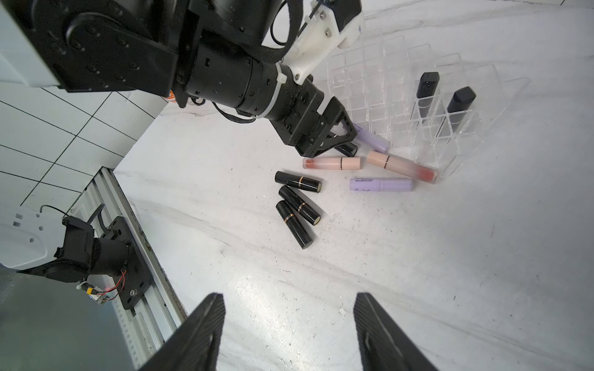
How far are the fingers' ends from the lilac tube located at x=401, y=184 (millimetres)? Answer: About 252 millimetres.
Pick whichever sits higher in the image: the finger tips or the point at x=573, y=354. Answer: The finger tips.
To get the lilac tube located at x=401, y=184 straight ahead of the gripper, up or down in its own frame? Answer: Down.
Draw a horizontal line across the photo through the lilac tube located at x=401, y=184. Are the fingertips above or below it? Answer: Below.
